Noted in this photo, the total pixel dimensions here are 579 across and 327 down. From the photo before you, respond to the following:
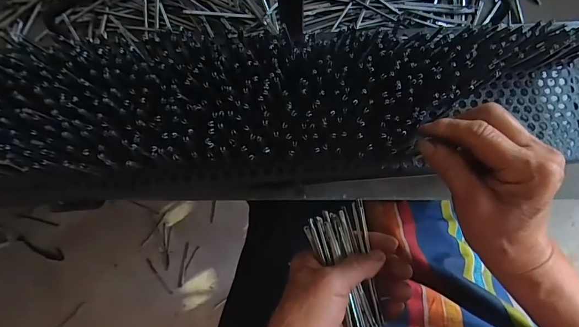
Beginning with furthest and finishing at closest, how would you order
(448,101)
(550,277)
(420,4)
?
(420,4), (448,101), (550,277)

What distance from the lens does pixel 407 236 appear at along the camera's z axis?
39.8 centimetres

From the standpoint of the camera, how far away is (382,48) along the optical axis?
0.939 feet

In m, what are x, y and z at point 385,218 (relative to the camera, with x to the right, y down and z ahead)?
(0.115, 0.064, 0.415)

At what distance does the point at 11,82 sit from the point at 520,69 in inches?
17.45

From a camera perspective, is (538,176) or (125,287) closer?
(538,176)

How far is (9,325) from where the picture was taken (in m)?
0.924

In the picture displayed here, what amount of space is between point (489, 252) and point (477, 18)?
0.312m

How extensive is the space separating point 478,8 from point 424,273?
32.2 cm

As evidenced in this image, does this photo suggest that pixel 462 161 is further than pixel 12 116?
No

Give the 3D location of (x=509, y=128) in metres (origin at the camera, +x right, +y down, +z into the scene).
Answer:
(0.148, -0.023, 0.224)

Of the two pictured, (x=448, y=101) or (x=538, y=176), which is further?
(x=448, y=101)

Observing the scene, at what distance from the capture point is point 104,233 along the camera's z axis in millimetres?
952

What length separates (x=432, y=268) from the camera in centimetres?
37.0

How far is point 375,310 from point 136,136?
9.38 inches

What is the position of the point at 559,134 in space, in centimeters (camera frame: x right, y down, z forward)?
(26.0, -2.8, 31.7)

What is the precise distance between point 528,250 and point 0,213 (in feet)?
3.447

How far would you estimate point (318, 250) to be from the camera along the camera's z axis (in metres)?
0.298

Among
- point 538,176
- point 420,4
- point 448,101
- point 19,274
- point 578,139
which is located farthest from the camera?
point 19,274

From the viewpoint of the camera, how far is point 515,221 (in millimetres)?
216

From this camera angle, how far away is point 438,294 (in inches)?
14.41

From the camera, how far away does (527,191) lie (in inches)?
8.12

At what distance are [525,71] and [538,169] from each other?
0.584 feet
